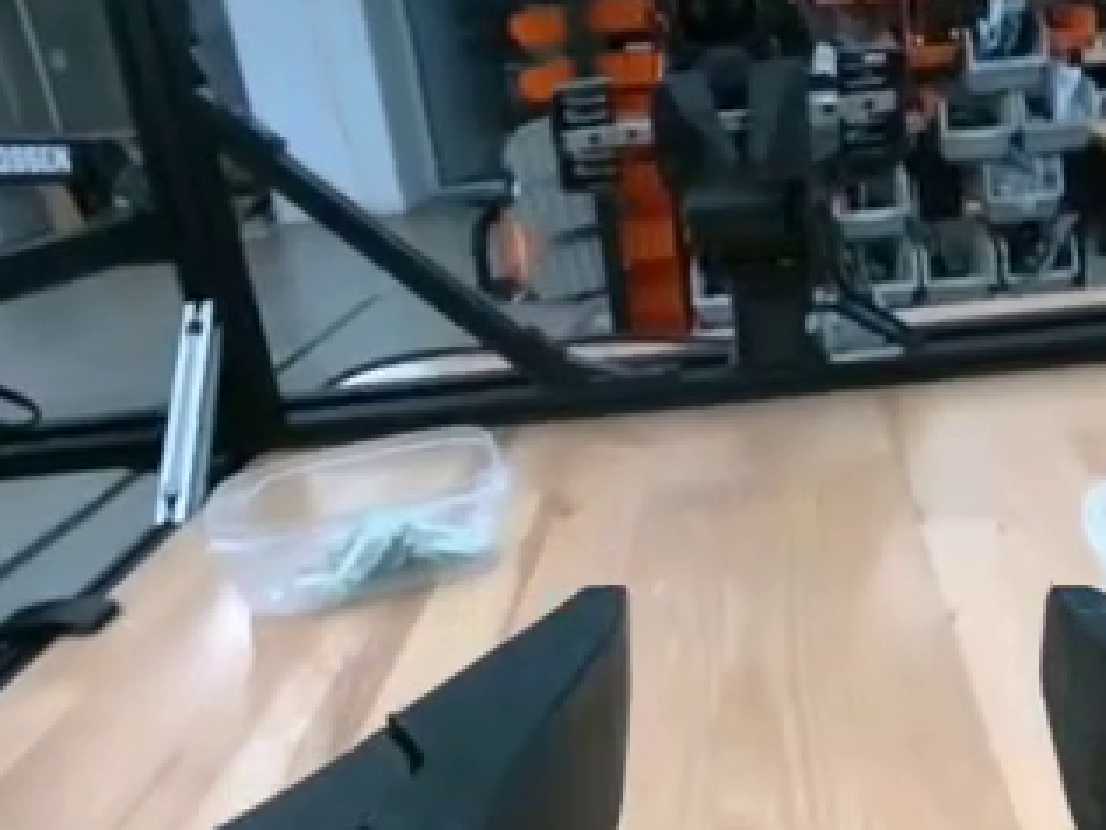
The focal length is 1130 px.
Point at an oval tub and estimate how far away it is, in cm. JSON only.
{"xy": [358, 516], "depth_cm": 53.5}
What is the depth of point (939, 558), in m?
0.501
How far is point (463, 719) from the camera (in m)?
0.076
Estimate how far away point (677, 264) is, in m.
2.575
